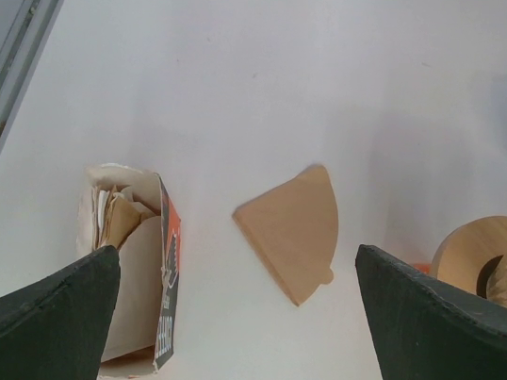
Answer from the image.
The lateral move that lines the hand up with the brown paper coffee filter near <286, 221> is 5 centimetres right.
The approach-axis offset between the TCP and the brown paper coffee filter near <286, 221> is 18 centimetres.
